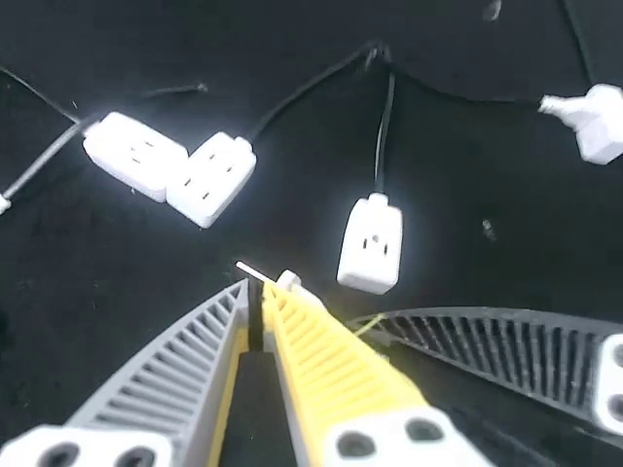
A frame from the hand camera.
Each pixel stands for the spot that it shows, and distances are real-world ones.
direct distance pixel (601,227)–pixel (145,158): 29.2 centimetres.
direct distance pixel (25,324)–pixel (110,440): 18.1 centimetres.
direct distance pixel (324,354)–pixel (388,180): 20.4 centimetres.
